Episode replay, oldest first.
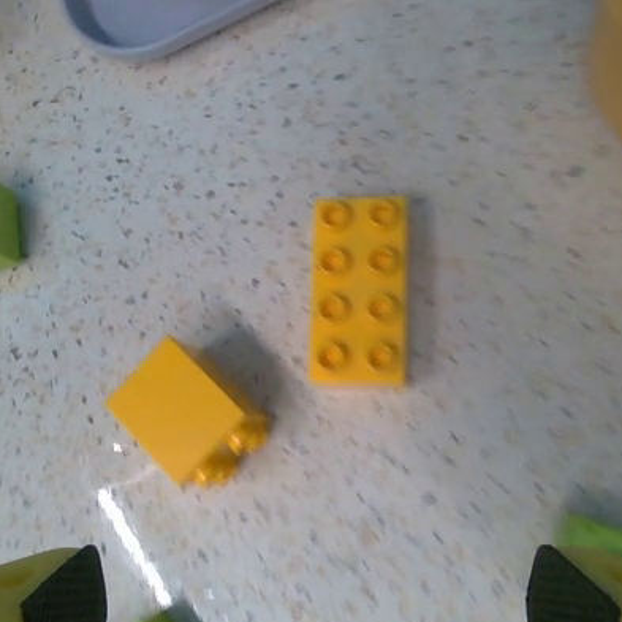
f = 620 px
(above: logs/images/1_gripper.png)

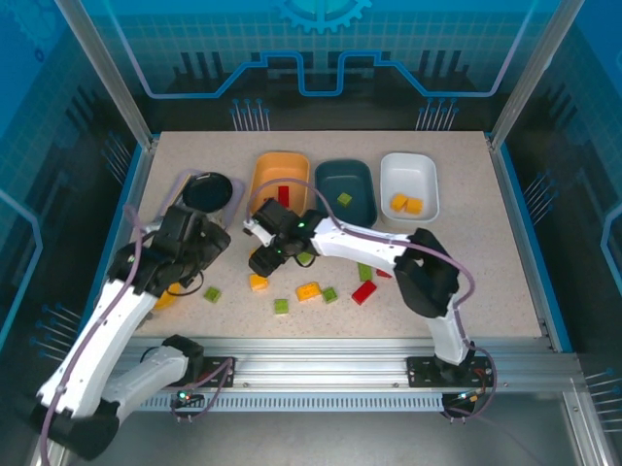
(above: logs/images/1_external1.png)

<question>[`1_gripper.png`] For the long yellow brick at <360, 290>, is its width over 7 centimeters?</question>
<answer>no</answer>
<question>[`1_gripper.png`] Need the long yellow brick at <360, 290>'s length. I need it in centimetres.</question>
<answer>roughly 6.4 centimeters</answer>
